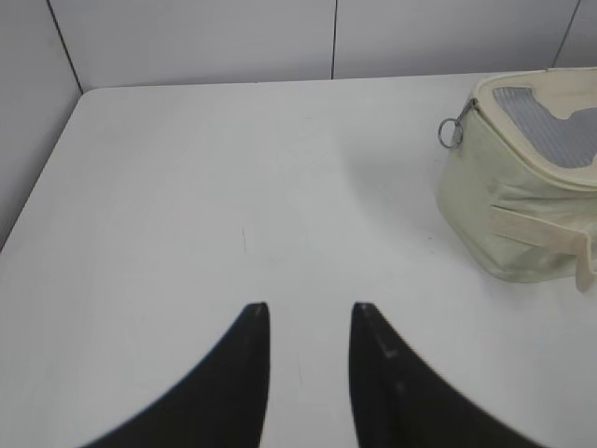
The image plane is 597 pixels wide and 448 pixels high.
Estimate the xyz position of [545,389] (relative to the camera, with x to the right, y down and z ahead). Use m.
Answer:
(0.195, 0.143, 0.366)

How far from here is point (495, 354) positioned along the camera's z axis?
1.273 feet

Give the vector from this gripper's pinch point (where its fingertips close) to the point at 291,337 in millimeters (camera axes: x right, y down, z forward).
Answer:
(-9, 76, 279)

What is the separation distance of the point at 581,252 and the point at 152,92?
59.0 centimetres

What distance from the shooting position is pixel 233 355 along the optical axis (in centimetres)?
8.9

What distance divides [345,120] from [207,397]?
58.9 cm

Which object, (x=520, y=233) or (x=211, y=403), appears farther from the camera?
(x=520, y=233)

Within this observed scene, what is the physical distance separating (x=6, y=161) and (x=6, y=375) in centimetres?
25.0

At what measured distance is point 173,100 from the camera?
0.679m

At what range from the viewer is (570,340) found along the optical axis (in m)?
0.397

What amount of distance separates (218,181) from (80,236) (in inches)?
6.28

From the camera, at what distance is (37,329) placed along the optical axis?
0.408 meters

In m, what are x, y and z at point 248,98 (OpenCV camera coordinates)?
(-0.074, -0.164, 0.681)

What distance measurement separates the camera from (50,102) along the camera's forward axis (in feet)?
2.033

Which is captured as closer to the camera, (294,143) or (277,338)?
(277,338)

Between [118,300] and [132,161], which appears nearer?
[118,300]

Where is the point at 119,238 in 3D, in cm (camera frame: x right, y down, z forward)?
(-18.7, 3.1, 48.3)

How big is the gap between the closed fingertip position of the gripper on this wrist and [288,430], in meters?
0.259

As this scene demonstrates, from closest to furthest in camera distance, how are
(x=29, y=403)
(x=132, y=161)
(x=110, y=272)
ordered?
1. (x=29, y=403)
2. (x=110, y=272)
3. (x=132, y=161)

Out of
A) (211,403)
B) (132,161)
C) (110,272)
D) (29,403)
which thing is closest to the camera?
(211,403)

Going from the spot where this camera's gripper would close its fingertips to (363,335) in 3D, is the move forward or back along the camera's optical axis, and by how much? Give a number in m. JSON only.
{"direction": "back", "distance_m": 0.022}

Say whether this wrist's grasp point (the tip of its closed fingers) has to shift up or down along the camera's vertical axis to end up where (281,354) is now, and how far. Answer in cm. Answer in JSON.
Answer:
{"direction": "down", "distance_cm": 8.7}

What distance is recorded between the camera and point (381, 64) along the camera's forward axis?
75.4 centimetres

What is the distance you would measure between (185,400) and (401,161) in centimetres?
52.8

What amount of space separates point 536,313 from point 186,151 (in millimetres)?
432

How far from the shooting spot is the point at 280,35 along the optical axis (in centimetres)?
69.5

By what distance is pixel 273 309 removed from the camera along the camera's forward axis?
16.51 inches
